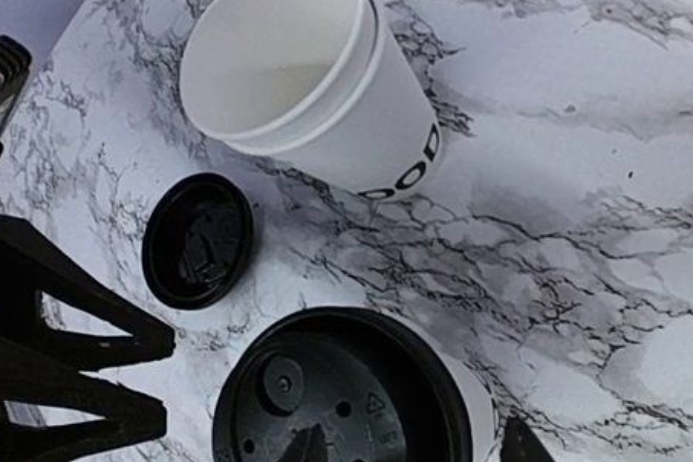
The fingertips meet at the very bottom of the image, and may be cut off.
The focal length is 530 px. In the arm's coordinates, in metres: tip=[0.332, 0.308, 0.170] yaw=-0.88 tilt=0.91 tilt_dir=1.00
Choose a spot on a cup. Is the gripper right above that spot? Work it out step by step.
Cup: pixel (407, 416)
Going straight down, the gripper lands at: (471, 432)
Gap right in the image ~ -0.014 m
Gap up in the image ~ 0.005 m
Image right, in the arm's axes = (cos(yaw), sin(yaw)) = (cos(-0.88), sin(-0.88)) = (0.637, -0.771)
Image up, in the arm's axes = (-sin(yaw), cos(yaw)) = (0.771, 0.637)
Move = gap right * image right + gap up * image up = -0.014 * (0.637, -0.771) + 0.005 * (0.771, 0.637) = (-0.005, 0.014) m
New position = tip + move = (0.332, 0.308) + (-0.005, 0.014) = (0.327, 0.322) m
Distance to move = sqrt((-0.005)**2 + 0.014**2) = 0.015 m
Lined up (within 0.02 m)? 0.015 < 0.02, so yes
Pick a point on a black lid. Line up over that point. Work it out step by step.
Black lid: pixel (199, 233)
Going straight down, the gripper lands at: (471, 432)
Gap right in the image ~ -0.207 m
Gap up in the image ~ 0.112 m
Image right, in the arm's axes = (cos(yaw), sin(yaw)) = (cos(-0.88), sin(-0.88)) = (0.637, -0.771)
Image up, in the arm's axes = (-sin(yaw), cos(yaw)) = (0.771, 0.637)
Move = gap right * image right + gap up * image up = -0.207 * (0.637, -0.771) + 0.112 * (0.771, 0.637) = (-0.046, 0.231) m
New position = tip + move = (0.332, 0.308) + (-0.046, 0.231) = (0.286, 0.539) m
Distance to move = sqrt((-0.046)**2 + 0.231**2) = 0.236 m
Lined up already (within 0.02 m)? 0.236 >= 0.02, so no
